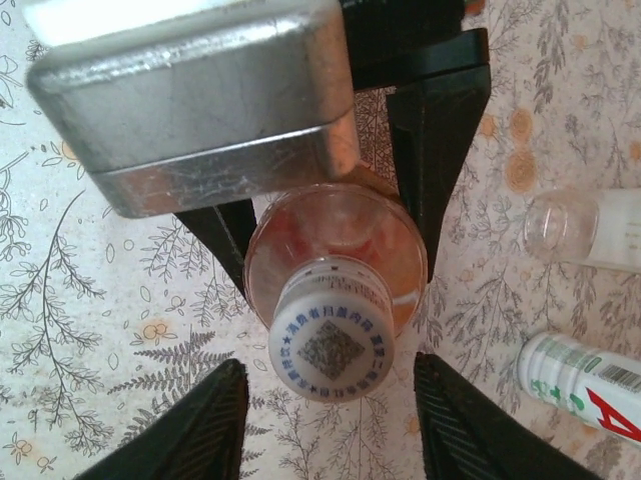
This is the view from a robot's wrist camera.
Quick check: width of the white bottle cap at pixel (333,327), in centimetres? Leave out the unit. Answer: 2.7
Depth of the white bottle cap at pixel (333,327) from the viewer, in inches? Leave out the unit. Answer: 3.4
